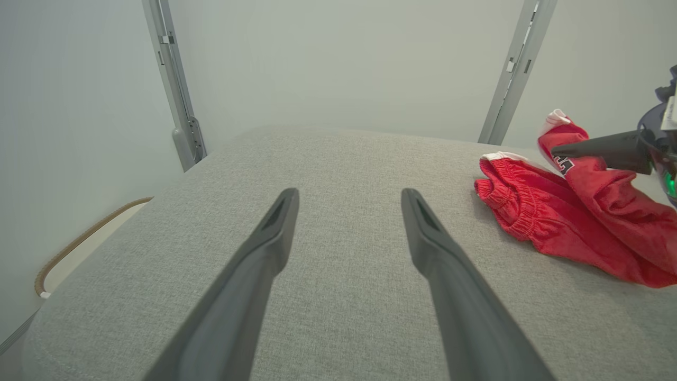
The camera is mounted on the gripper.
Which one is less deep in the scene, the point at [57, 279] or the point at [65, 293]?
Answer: the point at [65, 293]
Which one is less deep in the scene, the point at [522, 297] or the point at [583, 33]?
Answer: the point at [522, 297]
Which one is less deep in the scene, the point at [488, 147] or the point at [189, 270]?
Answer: the point at [189, 270]
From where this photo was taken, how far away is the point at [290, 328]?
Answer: about 21 cm
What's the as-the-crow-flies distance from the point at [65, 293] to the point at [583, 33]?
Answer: about 106 cm
